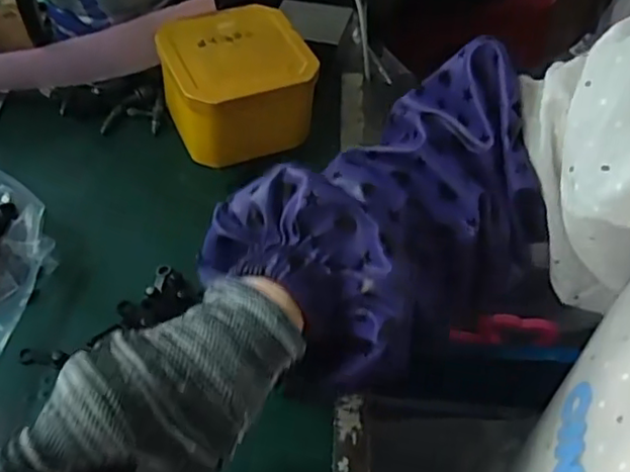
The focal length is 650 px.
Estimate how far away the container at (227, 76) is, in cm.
47.8
